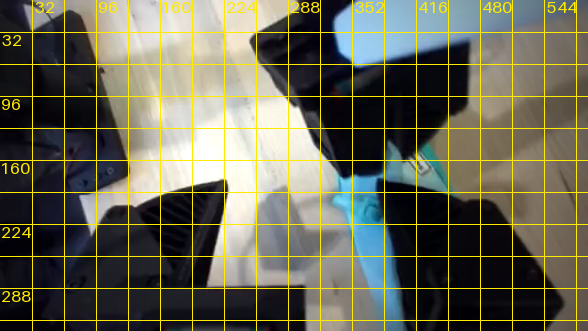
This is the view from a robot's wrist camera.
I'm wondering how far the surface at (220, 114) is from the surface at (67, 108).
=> 14.7 centimeters or so.
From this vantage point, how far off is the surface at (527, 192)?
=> It's 28.0 centimeters away.
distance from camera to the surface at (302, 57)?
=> It's about 13.4 centimeters away.
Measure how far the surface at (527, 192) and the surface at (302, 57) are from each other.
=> Approximately 24.8 centimeters.
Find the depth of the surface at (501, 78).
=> It's about 28.8 centimeters away.
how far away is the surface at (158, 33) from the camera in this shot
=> Around 36.3 centimeters.
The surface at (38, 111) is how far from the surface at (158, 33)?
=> Roughly 14.0 centimeters.
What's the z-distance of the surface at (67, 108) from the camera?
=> Its depth is about 32.8 centimeters.
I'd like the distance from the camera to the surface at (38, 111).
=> 29.8 centimeters or so.
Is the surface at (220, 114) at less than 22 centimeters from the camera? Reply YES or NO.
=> NO
